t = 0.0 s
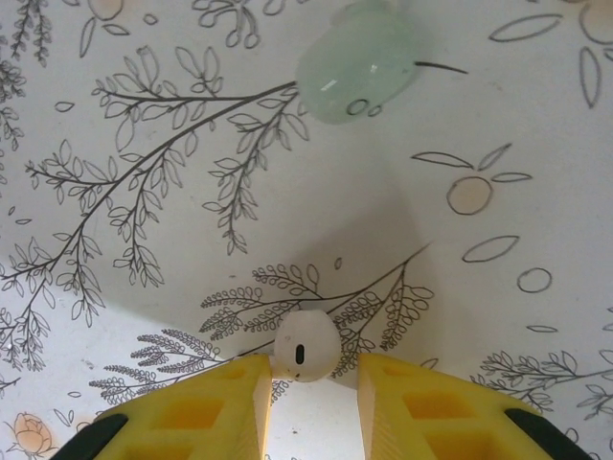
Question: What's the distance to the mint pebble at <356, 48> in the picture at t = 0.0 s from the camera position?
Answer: 0.068 meters

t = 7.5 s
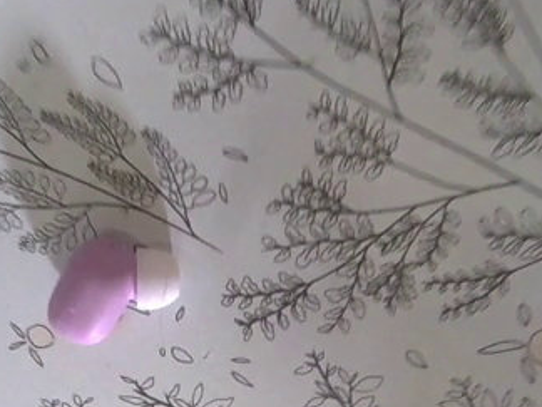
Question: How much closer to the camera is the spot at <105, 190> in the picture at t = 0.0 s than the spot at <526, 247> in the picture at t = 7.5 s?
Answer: 0.039 meters

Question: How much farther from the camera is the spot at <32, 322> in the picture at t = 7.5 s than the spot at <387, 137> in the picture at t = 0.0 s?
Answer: 0.060 meters

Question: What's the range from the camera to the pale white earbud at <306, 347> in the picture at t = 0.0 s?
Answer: 0.086 meters

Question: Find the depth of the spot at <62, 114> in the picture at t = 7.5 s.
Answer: 0.126 meters

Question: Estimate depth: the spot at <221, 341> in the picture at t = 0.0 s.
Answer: 0.101 meters

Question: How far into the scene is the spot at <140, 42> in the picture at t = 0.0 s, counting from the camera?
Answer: 0.083 meters

